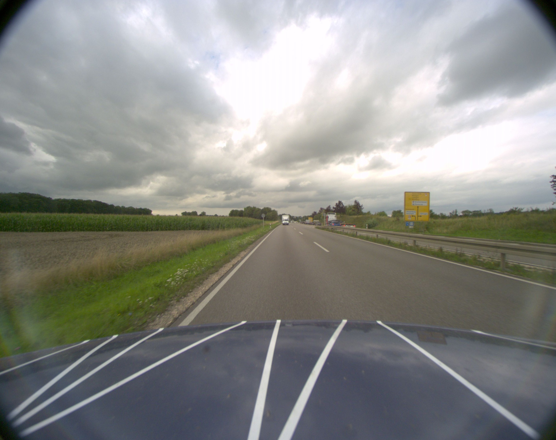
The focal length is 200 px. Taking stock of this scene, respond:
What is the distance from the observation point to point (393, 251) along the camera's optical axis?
32.2ft

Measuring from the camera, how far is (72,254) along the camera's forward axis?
25.3ft

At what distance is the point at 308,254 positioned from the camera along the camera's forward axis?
9288 millimetres

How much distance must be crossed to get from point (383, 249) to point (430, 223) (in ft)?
92.7

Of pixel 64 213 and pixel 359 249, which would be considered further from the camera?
pixel 64 213

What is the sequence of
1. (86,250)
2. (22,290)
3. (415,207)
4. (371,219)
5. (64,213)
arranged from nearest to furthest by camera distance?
(22,290), (86,250), (415,207), (64,213), (371,219)

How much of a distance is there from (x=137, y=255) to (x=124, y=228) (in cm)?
2145

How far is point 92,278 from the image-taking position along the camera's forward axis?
5.65 metres

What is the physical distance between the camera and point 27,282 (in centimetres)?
466

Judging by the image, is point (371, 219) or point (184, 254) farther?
point (371, 219)

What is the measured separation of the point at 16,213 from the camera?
26908 mm

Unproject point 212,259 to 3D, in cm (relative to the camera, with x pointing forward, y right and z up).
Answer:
(833, -284, -158)

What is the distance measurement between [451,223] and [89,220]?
159 feet

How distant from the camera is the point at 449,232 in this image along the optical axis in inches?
1005

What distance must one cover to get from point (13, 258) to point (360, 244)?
16175mm

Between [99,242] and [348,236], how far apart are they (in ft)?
64.5

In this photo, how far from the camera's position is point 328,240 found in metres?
15.2

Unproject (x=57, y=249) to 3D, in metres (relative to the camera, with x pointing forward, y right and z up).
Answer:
(9.42, -10.70, -1.30)

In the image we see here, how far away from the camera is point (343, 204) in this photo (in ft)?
256

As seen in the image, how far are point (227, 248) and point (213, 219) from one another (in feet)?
64.3

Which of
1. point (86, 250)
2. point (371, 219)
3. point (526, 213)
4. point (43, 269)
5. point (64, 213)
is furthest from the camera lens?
point (371, 219)

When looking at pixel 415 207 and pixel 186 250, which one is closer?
pixel 186 250

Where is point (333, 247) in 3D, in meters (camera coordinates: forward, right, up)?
(11.41, 3.21, -1.48)
